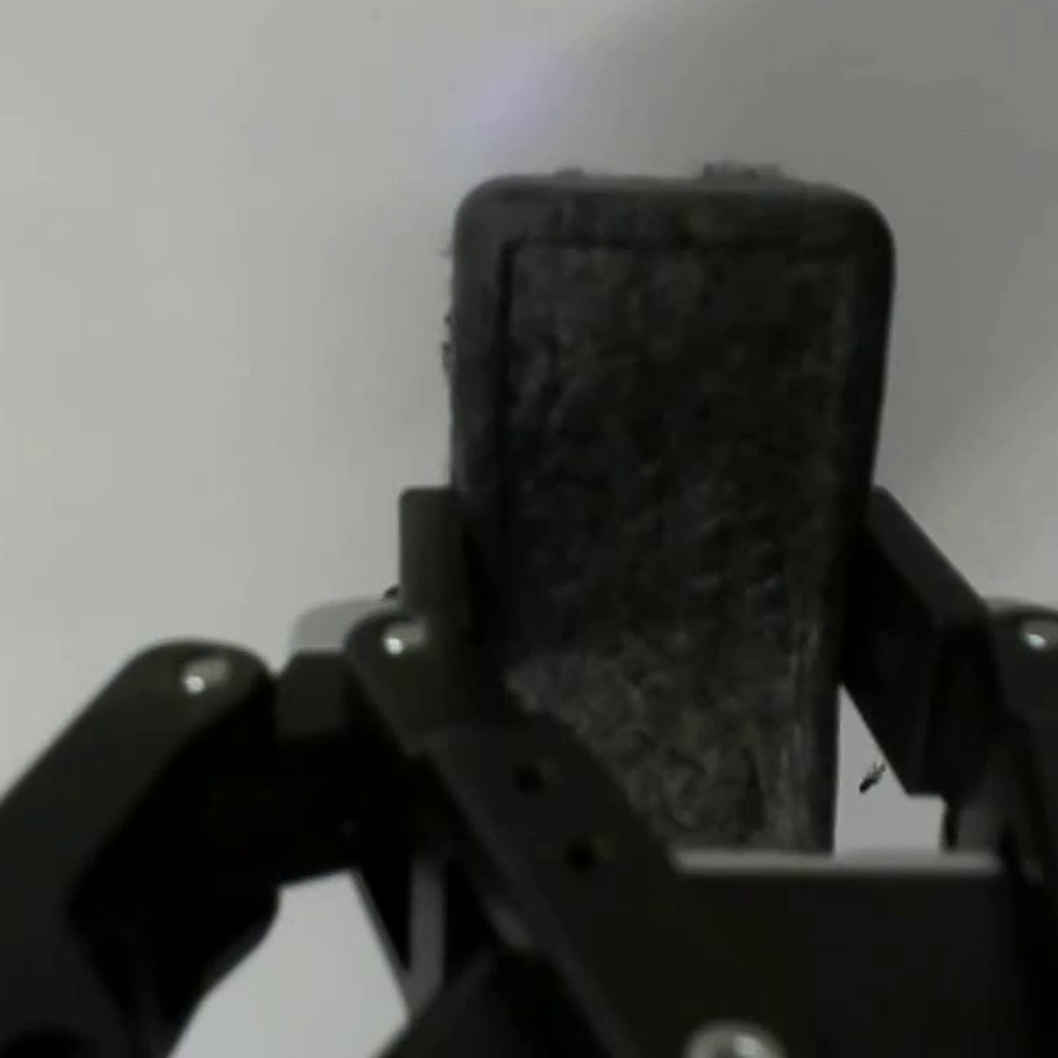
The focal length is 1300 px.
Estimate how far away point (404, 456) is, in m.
0.253
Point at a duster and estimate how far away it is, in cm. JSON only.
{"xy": [674, 458], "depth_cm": 14.7}
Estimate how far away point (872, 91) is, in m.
0.247
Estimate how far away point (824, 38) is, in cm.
24.5
